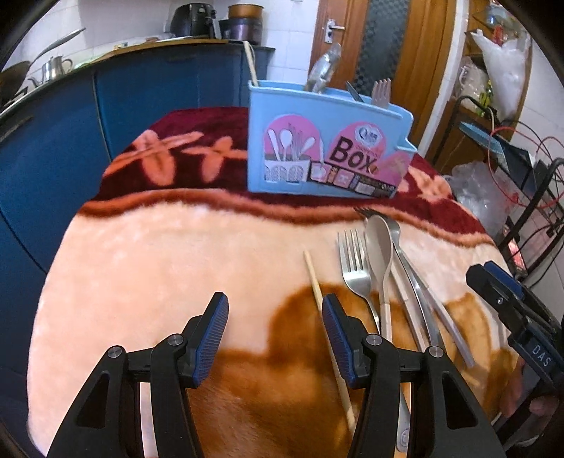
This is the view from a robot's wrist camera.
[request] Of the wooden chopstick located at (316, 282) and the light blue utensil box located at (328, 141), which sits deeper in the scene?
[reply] The light blue utensil box
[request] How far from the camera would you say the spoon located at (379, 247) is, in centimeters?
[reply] 16.3 centimeters
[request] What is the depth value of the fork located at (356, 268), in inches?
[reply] 6.4 inches
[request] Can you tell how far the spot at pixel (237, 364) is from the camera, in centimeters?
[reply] 11.2 centimeters
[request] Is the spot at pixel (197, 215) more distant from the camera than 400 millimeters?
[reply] No
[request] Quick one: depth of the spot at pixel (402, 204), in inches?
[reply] 9.2 inches
